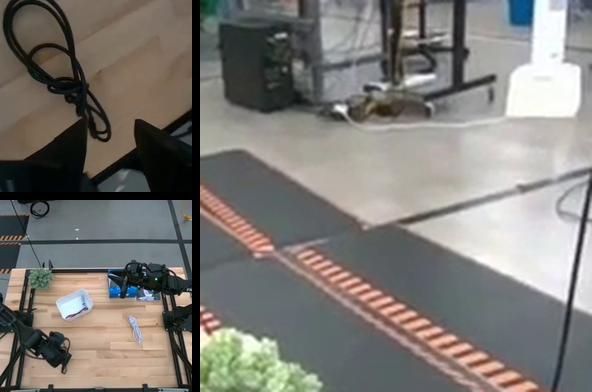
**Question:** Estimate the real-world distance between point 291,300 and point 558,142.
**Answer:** approx. 2.03 m

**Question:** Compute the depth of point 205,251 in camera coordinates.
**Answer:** approx. 3.08 m

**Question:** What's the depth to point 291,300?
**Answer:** approx. 2.71 m

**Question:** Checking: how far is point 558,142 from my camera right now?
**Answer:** approx. 4.30 m

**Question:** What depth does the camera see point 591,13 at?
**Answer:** approx. 5.41 m

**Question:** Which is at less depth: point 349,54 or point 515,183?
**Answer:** point 515,183

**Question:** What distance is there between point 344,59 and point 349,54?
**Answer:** approx. 0.08 m

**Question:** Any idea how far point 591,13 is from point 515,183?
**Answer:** approx. 2.04 m

